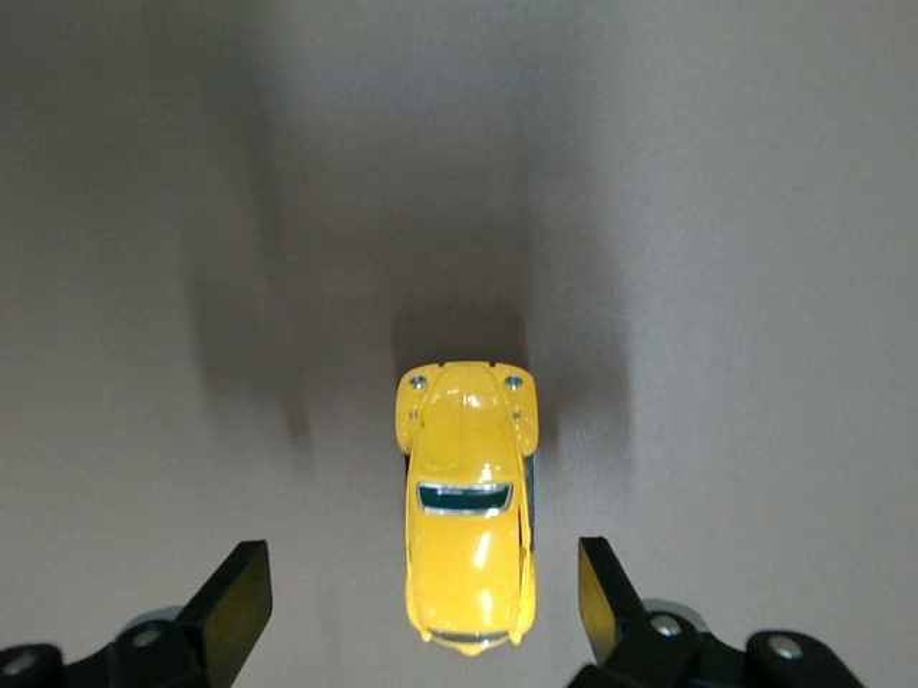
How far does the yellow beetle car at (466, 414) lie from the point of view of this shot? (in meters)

0.154 m.

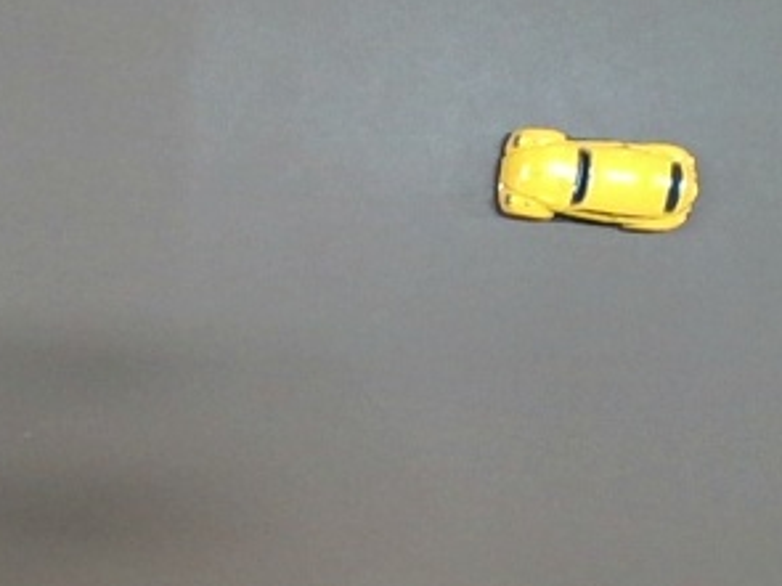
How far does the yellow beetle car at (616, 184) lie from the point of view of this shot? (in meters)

0.522 m.

